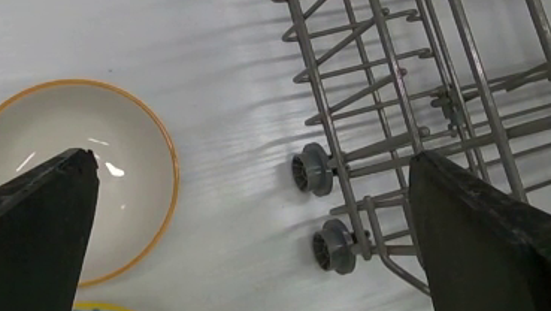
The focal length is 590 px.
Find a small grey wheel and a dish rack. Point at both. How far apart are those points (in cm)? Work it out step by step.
Small grey wheel: at (335, 244), depth ≈ 36.7 cm
Dish rack: at (509, 9), depth ≈ 49.3 cm
Difference across the image ≈ 23.1 cm
Depth difference = 49.3 - 36.7 = 12.6 cm
Straight-line distance = √(difference across the image² + depth difference²) = √(23.1² + 12.6²) = 26.3 cm
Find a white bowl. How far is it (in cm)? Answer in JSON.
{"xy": [55, 117], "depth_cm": 34.1}
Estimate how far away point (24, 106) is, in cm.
31.9
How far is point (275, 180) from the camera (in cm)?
39.6
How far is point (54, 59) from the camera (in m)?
0.372
